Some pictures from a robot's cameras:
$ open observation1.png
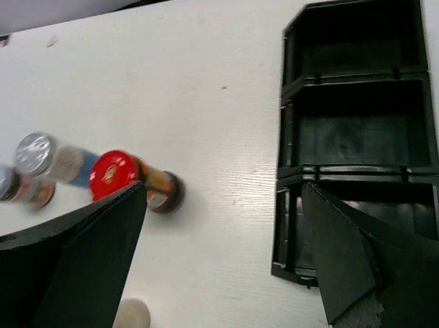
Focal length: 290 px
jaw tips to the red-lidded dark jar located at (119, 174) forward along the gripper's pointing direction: 11 cm
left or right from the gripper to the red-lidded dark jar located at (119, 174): left
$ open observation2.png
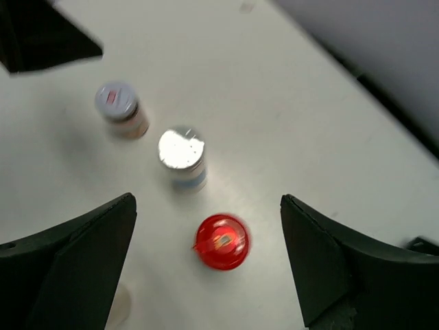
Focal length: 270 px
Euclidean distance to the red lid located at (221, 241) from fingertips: 19 cm
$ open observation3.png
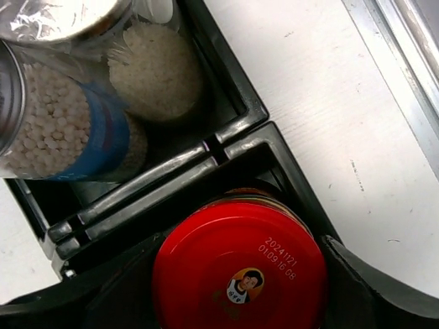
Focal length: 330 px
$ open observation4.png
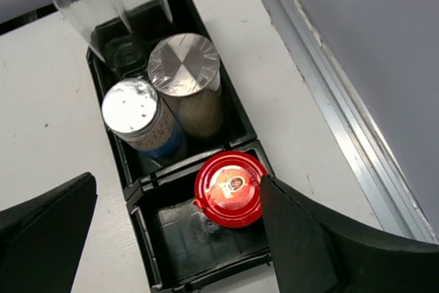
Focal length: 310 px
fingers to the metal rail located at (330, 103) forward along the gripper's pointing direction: 23 cm
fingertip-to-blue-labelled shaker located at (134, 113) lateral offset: 5 cm left
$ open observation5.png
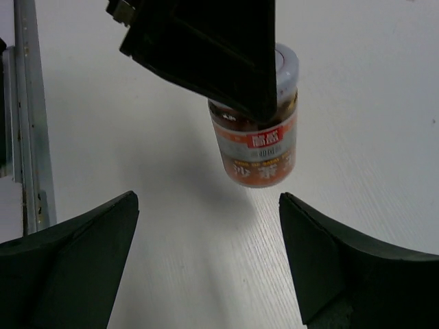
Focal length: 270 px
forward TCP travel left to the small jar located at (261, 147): 5 cm
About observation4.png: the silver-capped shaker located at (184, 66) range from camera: 29 cm
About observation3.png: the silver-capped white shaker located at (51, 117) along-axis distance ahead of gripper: 3 cm
